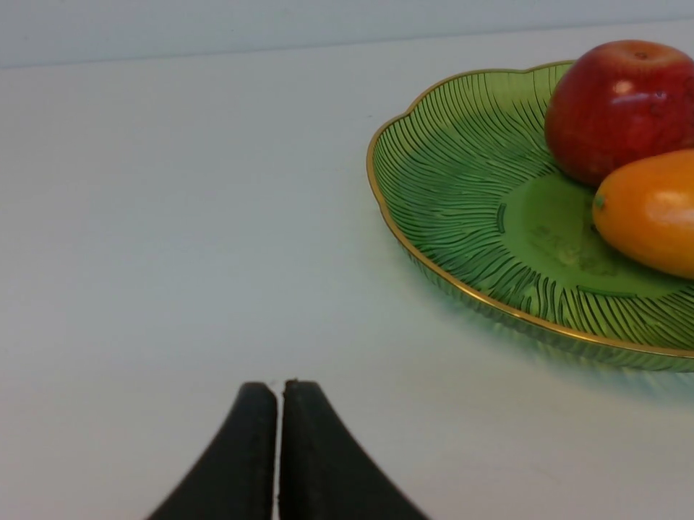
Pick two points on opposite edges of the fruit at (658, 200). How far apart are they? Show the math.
Real size ≈ 5.5 cm
Edges: (658, 155), (658, 270)
Size in pixels = 270 - 155 = 115 px
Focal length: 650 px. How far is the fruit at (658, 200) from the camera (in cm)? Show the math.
Distance = focal length · real size / size in pixels = 650 · 5.5 / 115 = 31.1 cm
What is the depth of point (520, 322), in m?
0.27
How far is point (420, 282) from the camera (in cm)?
33.1
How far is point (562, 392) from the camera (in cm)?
27.6
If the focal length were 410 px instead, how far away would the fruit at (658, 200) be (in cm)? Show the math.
Distance = focal length · real size / size in pixels = 410 · 5.5 / 115 = 19.6 cm
